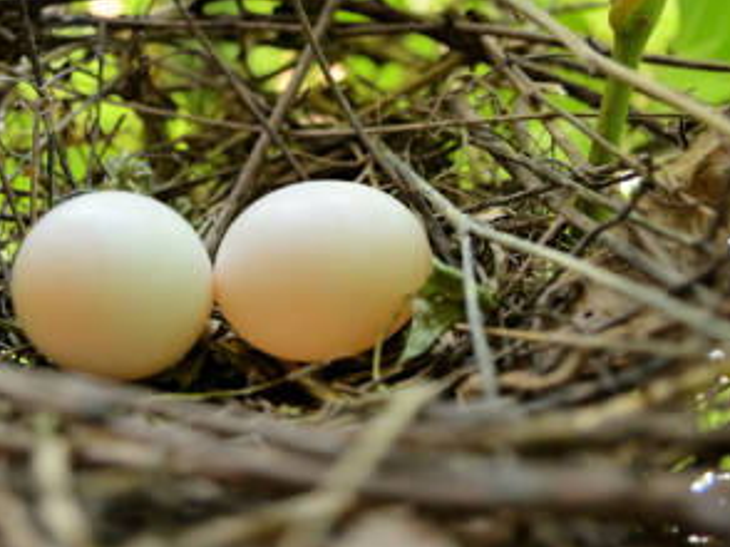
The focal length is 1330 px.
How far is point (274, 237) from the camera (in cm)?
17.8
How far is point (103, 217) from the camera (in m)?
0.176
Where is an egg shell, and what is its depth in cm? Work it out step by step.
Position in the image: (321, 269)
Edge pixels: (214, 294), (428, 244)
Apparent span = √((428 - 214)² + (294 - 244)²) = 220 px
Actual span ≈ 2.9 cm
Distance from the camera = focal length · actual span / apparent span = 1330 · 2.9 / 220 = 17.5 cm
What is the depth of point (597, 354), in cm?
14.7
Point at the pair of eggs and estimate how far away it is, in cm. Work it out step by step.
Position in the image: (256, 277)
Edge pixels: (13, 292), (430, 262)
Apparent span = √((430 - 13)² + (292 - 262)²) = 418 px
Actual span ≈ 5.5 cm
Distance from the camera = focal length · actual span / apparent span = 1330 · 5.5 / 418 = 17.5 cm
